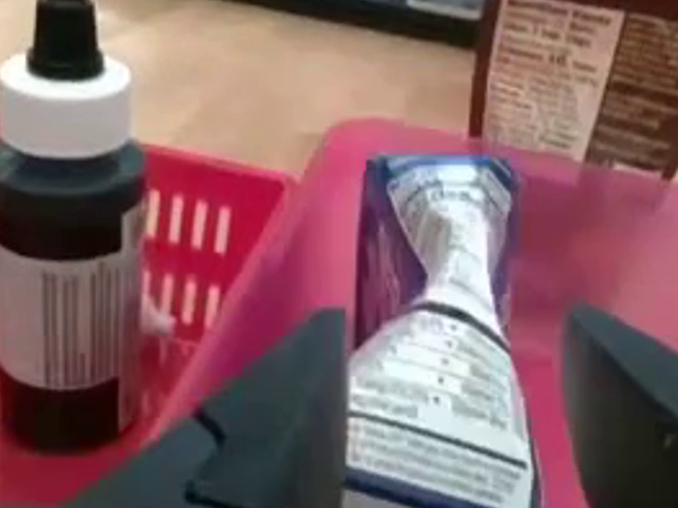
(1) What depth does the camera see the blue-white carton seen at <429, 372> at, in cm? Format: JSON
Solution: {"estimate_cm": 13.9}
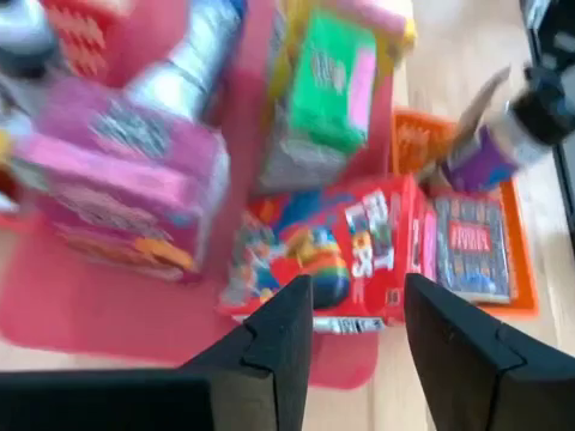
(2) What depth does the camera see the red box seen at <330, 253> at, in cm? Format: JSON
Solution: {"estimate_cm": 20.4}
